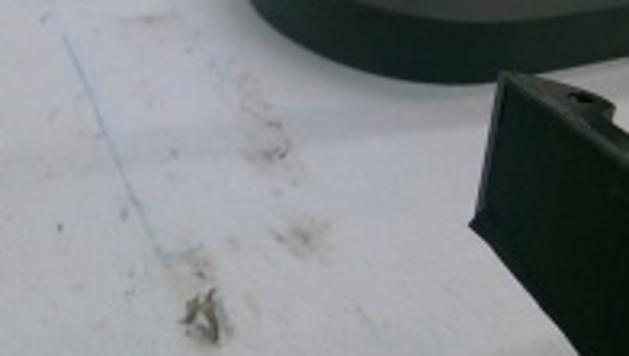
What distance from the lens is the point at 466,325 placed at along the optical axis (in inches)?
8.27

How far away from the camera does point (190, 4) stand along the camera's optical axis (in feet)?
1.040

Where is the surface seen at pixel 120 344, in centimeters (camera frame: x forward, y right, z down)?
(18.1, -5.1, 4.4)

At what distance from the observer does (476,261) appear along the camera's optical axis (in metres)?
0.230

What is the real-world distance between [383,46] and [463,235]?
88 millimetres

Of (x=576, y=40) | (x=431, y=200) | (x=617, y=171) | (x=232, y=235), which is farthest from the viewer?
(x=576, y=40)

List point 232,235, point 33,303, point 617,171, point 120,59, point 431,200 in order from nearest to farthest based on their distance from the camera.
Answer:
1. point 617,171
2. point 33,303
3. point 232,235
4. point 431,200
5. point 120,59

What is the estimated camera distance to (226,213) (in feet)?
0.734

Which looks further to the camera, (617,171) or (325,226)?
(325,226)

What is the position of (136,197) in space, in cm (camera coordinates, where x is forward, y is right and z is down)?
(22.1, -5.7, 0.7)

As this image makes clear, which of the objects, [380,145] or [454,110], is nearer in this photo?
[380,145]

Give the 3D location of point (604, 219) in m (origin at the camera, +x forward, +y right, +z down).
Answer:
(0.090, 0.033, 0.005)

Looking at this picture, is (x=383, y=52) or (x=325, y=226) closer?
(x=325, y=226)

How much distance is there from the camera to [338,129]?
0.266 m

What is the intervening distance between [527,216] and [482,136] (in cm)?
17.7

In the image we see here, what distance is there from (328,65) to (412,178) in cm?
7.0

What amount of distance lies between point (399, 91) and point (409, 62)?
0.040ft

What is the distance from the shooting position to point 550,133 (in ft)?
0.326

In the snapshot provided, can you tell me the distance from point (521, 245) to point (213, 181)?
140 mm

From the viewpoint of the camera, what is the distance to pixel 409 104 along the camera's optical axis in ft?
0.942

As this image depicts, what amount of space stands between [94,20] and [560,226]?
0.805 ft

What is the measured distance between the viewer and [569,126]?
0.314 feet

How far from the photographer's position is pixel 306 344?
0.637 ft
